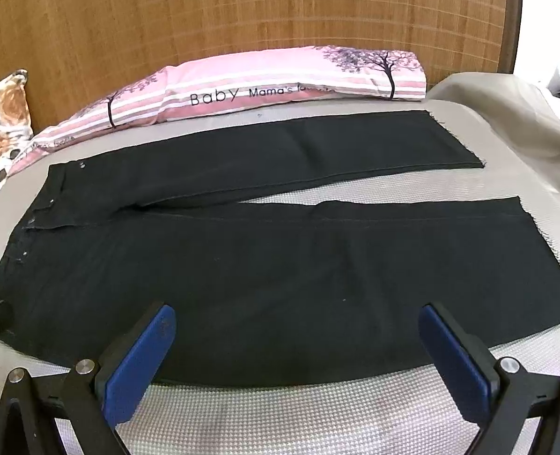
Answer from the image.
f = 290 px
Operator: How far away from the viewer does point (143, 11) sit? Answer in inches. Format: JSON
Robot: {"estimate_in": 19.4}
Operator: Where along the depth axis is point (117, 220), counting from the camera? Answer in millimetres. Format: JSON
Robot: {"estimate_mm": 327}
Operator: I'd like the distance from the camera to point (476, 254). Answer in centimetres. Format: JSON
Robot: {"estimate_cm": 25.1}
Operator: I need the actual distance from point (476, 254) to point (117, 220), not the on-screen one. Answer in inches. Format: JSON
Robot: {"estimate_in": 16.6}
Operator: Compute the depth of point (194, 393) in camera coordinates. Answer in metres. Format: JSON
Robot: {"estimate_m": 0.189}
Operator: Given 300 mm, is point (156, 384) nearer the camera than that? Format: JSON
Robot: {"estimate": true}
